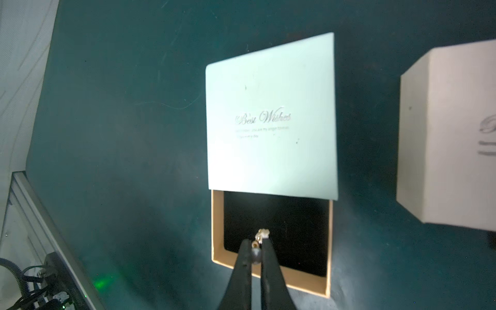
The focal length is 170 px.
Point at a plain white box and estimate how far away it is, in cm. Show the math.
Location: (447, 150)
Endpoints: (446, 47), (446, 223)
Size in the image = 223 - 47 = 176 px
Physical size ≈ 7.9 cm
Depth = focal length × physical size / size in the image = 170 × 7.9 / 176 = 7.6 cm
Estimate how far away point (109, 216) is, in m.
0.254
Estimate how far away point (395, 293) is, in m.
0.123
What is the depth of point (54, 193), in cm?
32.1
